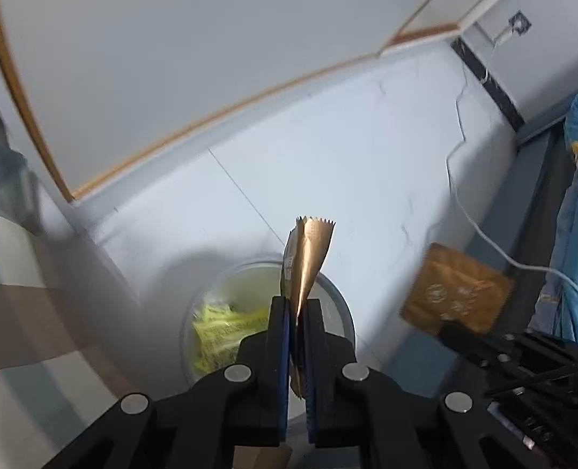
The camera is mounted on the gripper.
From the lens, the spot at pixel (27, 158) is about 25.1 cm away.
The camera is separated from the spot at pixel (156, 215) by 56.0 cm.
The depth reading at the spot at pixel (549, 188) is 70.0 cm.
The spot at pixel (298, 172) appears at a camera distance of 70.0 cm.
